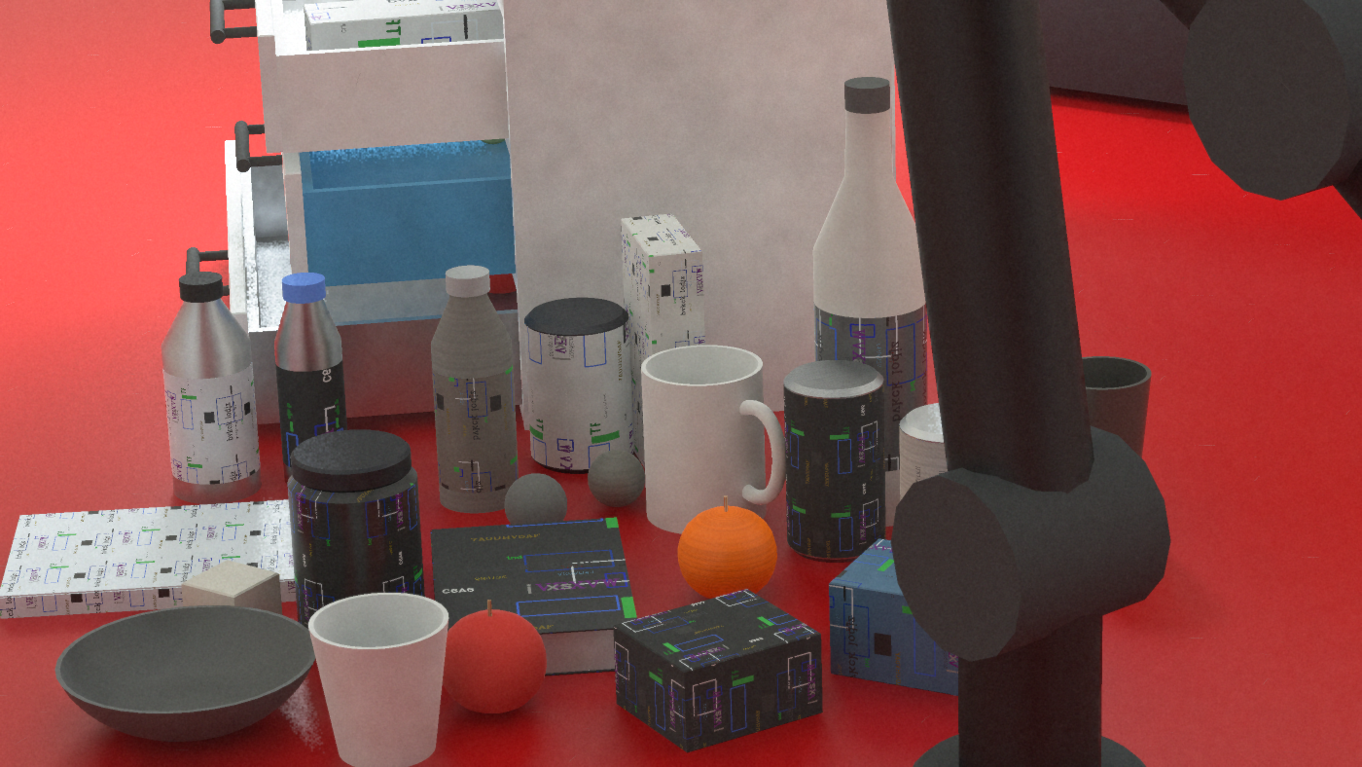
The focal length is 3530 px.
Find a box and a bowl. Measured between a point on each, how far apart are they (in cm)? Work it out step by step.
Box: pixel (718, 670), depth ≈ 207.0 cm
Bowl: pixel (187, 671), depth ≈ 219.0 cm
Difference in the image plane ≈ 32.8 cm
Depth difference = 219.0 - 207.0 = 12.0 cm
Straight-line distance = √(difference in the image plane² + depth difference²) = √(32.8² + 12.0²) = 34.9 cm
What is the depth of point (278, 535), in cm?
237.4
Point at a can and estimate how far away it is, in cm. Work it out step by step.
Pixel: (835, 459)
Edge pixels: (833, 360), (836, 561)
Size in pixels = √((836 - 833)² + (561 - 360)²) = 201 px
Real size ≈ 13.3 cm
Depth = focal length · real size / size in pixels = 3530 · 13.3 / 201 = 233.6 cm
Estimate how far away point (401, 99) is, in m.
2.518
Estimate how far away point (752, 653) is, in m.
2.080
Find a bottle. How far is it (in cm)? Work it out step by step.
Pixel: (210, 397)
Edge pixels: (199, 271), (218, 502)
Size in pixels = √((218 - 199)² + (502 - 271)²) = 232 px
Real size ≈ 16.3 cm
Depth = focal length · real size / size in pixels = 3530 · 16.3 / 232 = 248.0 cm
